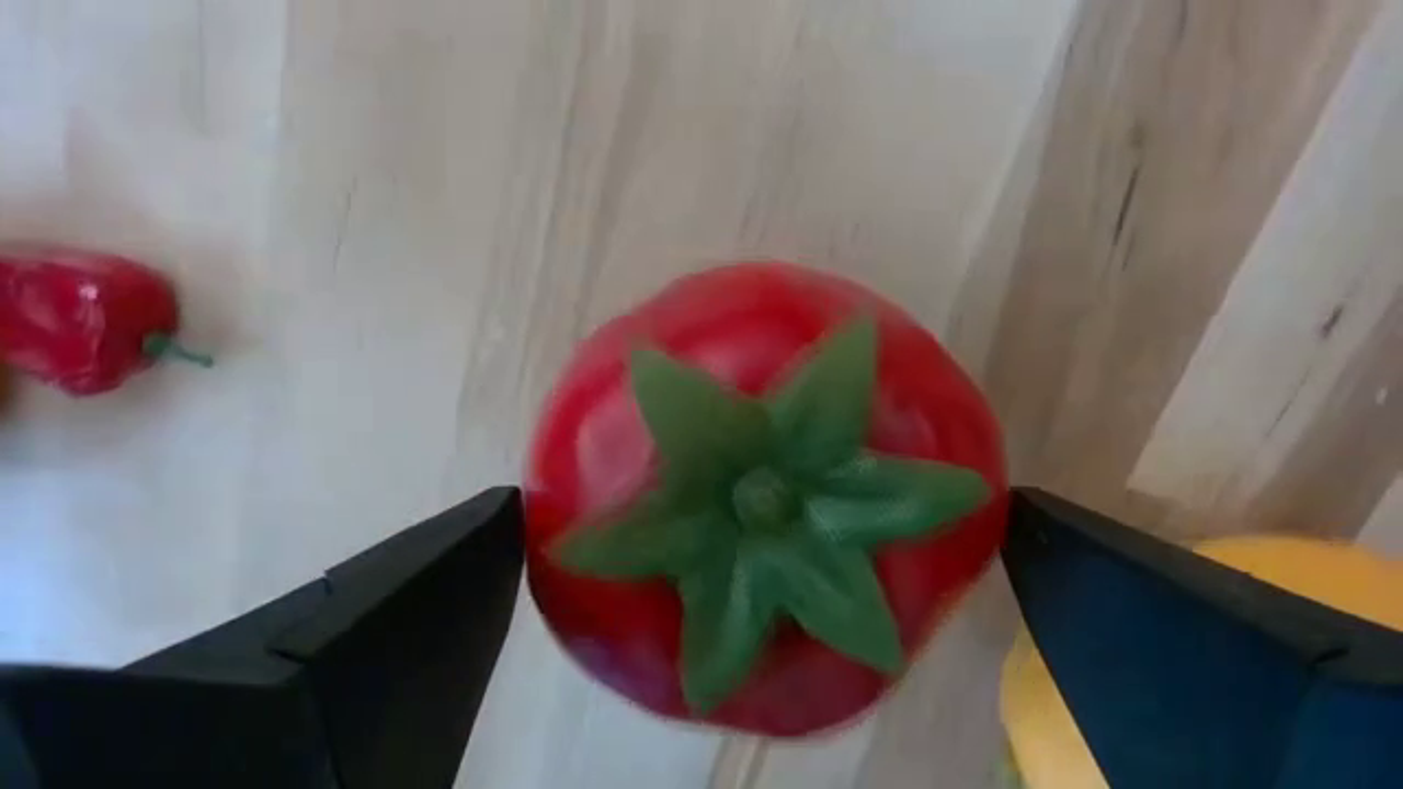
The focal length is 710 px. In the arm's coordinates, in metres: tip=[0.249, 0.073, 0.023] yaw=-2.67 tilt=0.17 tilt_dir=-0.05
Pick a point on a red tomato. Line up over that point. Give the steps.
Red tomato: pixel (763, 498)
Going straight down, the gripper lands at: (771, 524)
Offset right in the image ≈ 0.001 m
Offset up in the image ≈ 0.017 m
Image right, in the arm's axes = (cos(yaw), sin(yaw)) = (cos(-2.67), sin(-2.67)) = (-0.891, -0.454)
Image up, in the arm's axes = (-sin(yaw), cos(yaw)) = (0.454, -0.891)
Move = offset right * image right + offset up * image up = 0.001 * (-0.891, -0.454) + 0.017 * (0.454, -0.891) = (0.007, -0.016) m
Target = tip + move = (0.249, 0.073) + (0.007, -0.016) = (0.256, 0.057) m
Distance to move = sqrt(0.007^2 + (-0.016)^2) = 0.017 m
Lined up to begin with (within 0.02 m)? 0.017 < 0.02, so yes
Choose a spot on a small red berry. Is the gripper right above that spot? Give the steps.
Small red berry: pixel (82, 318)
Going straight down, the gripper lands at: (771, 524)
Offset right in the image ≈ -0.127 m
Offset up in the image ≈ 0.028 m
Image right, in the arm's axes = (cos(yaw), sin(yaw)) = (cos(-2.67), sin(-2.67)) = (-0.891, -0.454)
Image up, in the arm's axes = (-sin(yaw), cos(yaw)) = (0.454, -0.891)
Move = offset right * image right + offset up * image up = -0.127 * (-0.891, -0.454) + 0.028 * (0.454, -0.891) = (0.126, 0.033) m
Target = tip + move = (0.249, 0.073) + (0.126, 0.033) = (0.375, 0.106) m
Distance to move = sqrt(0.126^2 + 0.033^2) = 0.130 m
Lined up (within 0.02 m)? 0.130 >= 0.02, so no
